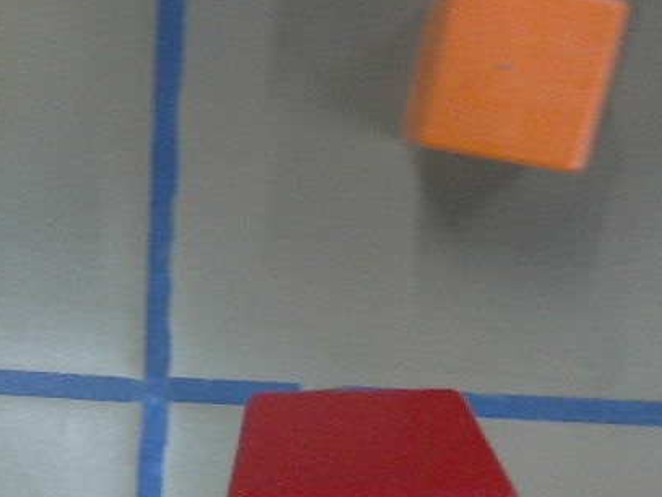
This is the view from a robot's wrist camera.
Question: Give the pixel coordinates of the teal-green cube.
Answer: I can't spot any teal-green cube.

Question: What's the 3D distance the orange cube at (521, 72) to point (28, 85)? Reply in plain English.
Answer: Measured point to point, the orange cube at (521, 72) and point (28, 85) are 168 mm apart.

